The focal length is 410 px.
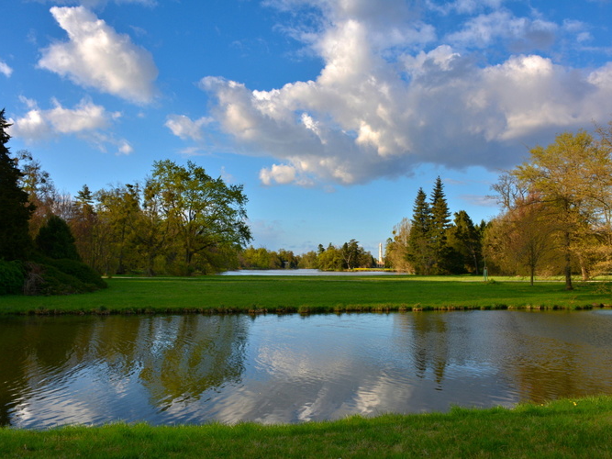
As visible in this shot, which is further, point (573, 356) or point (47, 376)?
point (573, 356)

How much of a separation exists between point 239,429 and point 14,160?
1091 inches

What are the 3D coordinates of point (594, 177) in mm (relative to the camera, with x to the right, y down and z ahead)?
(15815, -2841, 22442)

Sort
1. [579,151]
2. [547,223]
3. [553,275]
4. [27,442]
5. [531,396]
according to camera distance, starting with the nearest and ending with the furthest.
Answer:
[27,442] → [531,396] → [579,151] → [547,223] → [553,275]

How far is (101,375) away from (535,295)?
2554cm

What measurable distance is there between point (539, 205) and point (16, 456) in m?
33.8

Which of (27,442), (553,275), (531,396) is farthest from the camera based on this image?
(553,275)

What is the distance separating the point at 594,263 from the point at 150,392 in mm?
27111

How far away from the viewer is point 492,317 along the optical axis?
19.5 m

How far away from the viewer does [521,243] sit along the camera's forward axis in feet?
107

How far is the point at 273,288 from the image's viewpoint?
31.1 meters

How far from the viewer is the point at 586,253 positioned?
25537 mm

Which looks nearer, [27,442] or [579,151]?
[27,442]

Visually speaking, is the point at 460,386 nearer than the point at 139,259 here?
Yes

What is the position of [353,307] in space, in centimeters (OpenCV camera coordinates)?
(250, 413, 2157)

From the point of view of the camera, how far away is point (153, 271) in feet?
158

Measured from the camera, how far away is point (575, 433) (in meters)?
5.08

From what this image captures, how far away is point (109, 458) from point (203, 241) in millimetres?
45043

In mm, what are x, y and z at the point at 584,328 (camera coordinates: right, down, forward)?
(11013, 3912, 16196)

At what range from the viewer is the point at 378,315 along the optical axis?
20207 mm

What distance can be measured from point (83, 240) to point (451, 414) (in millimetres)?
43380

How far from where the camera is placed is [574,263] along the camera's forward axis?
98.2ft

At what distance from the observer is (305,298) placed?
78.6 ft
